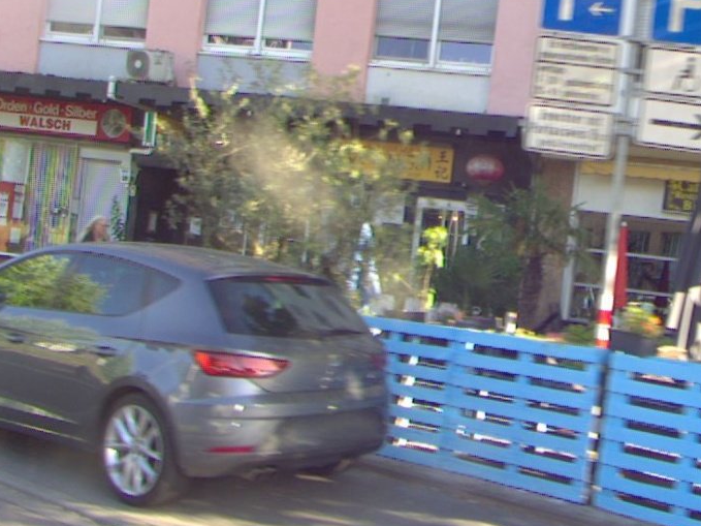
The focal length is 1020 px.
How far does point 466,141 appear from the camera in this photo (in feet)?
56.1

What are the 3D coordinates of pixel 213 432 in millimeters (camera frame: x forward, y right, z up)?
(5768, -733, -899)

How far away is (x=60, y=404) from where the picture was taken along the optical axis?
6532 mm

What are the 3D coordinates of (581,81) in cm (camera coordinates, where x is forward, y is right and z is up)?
(697, 162, 122)

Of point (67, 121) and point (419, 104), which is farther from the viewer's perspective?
point (67, 121)

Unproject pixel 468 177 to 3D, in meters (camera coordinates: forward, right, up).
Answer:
(17.09, 2.00, 1.38)

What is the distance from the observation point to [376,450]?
6.51 metres

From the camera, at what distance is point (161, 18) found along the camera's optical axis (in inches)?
760

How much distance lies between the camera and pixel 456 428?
737 cm

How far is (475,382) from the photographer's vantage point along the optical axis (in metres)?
7.30

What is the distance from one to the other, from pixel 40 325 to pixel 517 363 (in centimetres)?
407

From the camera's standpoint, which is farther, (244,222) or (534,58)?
(244,222)

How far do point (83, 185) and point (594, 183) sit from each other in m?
9.51

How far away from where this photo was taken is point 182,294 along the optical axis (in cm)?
623

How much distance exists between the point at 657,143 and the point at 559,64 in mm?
863

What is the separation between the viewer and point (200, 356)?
5884 millimetres

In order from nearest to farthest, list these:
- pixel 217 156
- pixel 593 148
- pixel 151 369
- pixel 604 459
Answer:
1. pixel 151 369
2. pixel 604 459
3. pixel 593 148
4. pixel 217 156

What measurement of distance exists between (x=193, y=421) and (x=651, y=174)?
1147 centimetres

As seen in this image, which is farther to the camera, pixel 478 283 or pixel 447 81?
pixel 447 81

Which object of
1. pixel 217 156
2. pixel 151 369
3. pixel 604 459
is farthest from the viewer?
pixel 217 156

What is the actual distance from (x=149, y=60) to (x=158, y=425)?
1348cm

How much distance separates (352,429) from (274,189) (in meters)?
2.75

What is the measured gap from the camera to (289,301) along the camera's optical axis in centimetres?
637
